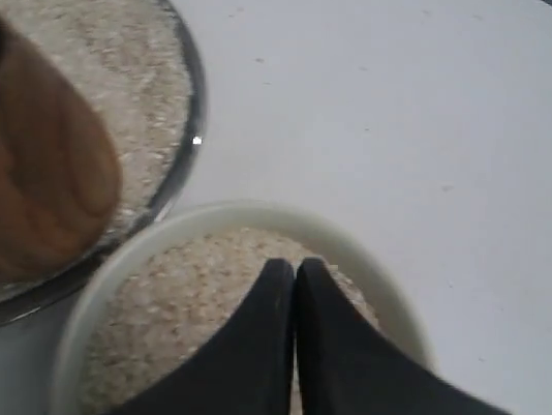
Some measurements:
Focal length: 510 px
Estimate the distance that separates the spot at pixel (x=267, y=345) and the spot at pixel (x=492, y=200). Use centimeters. Use a full sentence. -> The distance of the spot at pixel (x=267, y=345) from the spot at pixel (x=492, y=200) is about 24.3cm.
Need to know the nearer one: the cup at (x=30, y=164) or the spot at pixel (x=198, y=198). Use a full sentence. -> Between the cup at (x=30, y=164) and the spot at pixel (x=198, y=198), the one closer to the camera is the cup at (x=30, y=164).
Measure the straight-line distance from the cup at (x=30, y=164) to the bowl at (x=93, y=288). Use centimeters. Use a full sentence. -> The 3D distance between the cup at (x=30, y=164) and the bowl at (x=93, y=288) comes to 5.1cm.
How much distance separates the camera from the bowl at (x=93, y=288) in centimeters? Use a full sentence. -> From the lens, the bowl at (x=93, y=288) is about 17.7cm away.
